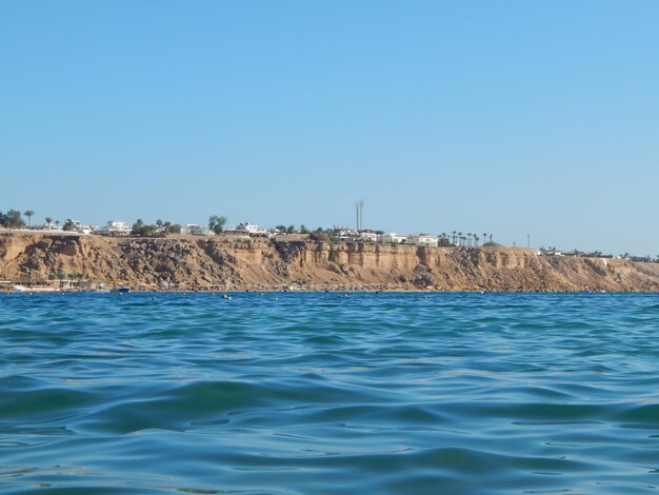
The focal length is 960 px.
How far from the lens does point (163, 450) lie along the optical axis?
7.52m

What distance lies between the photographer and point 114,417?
895 centimetres

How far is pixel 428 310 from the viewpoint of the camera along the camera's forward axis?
4350cm

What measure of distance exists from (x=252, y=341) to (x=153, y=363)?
17.1ft

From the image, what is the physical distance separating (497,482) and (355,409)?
124 inches

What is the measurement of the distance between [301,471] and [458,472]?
114cm

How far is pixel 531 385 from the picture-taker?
458 inches

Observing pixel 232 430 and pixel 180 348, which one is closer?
pixel 232 430

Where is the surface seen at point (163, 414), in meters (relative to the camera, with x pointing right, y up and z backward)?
(-1.60, -1.61, -9.23)

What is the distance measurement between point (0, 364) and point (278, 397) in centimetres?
509

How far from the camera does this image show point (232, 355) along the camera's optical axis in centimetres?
1564

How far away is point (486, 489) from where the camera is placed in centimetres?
646

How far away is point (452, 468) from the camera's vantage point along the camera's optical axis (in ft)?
23.1

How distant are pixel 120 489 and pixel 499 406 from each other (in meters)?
4.73

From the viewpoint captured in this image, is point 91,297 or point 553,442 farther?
point 91,297

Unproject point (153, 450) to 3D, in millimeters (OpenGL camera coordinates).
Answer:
(-1386, -1592, -7508)

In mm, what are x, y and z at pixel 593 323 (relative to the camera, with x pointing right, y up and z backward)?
(7831, -2267, -28375)

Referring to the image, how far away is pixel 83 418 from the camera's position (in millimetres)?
8969

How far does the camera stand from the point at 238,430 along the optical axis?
8.55 m

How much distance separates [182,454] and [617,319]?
2685cm

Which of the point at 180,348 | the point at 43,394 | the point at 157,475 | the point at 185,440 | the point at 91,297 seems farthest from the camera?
the point at 91,297

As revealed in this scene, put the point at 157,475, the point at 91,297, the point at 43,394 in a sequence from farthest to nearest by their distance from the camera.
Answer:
the point at 91,297, the point at 43,394, the point at 157,475

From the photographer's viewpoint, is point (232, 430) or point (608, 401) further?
point (608, 401)
